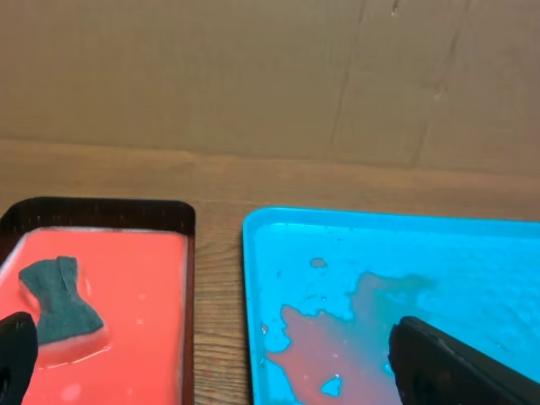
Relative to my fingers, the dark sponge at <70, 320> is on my left.
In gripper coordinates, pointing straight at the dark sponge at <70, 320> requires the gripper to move down.
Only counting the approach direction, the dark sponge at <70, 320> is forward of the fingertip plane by 128 mm.
